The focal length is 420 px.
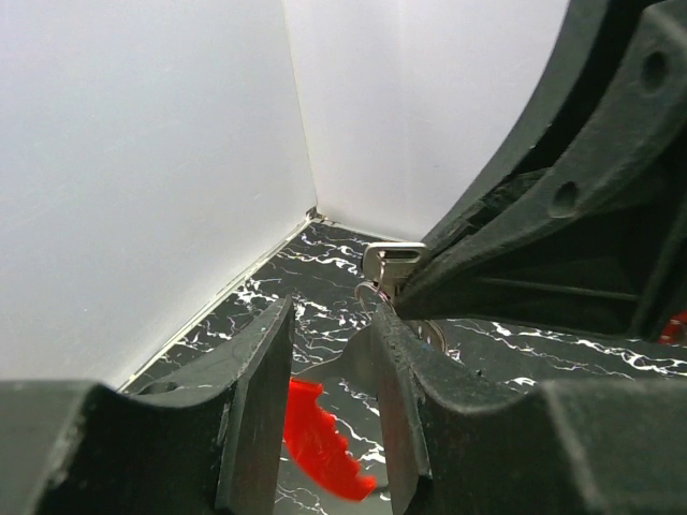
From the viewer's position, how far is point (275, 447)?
0.11 meters

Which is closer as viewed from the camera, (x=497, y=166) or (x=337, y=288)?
(x=497, y=166)

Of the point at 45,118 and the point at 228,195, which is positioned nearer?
the point at 45,118

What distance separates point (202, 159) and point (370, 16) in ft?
1.16

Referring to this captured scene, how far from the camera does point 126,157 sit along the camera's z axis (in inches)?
23.69

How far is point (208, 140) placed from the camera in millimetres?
705

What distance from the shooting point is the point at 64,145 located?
21.06 inches

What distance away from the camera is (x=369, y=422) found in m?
0.54

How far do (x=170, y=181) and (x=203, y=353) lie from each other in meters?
0.28

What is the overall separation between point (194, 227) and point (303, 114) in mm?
327

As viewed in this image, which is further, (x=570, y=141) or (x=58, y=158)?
(x=58, y=158)

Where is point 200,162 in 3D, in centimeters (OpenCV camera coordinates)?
(-22.8, -16.5, 70.6)

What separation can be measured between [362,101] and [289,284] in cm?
35.6

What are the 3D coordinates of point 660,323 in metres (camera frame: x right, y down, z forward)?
(0.097, 0.019, 0.123)

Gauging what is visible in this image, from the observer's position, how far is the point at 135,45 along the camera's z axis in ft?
1.86

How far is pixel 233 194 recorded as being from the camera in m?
0.78

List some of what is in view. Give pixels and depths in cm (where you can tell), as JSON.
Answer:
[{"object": "keyring", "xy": [317, 440]}, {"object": "tiny key", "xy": [392, 263], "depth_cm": 15.1}]

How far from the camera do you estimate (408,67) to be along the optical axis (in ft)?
2.17
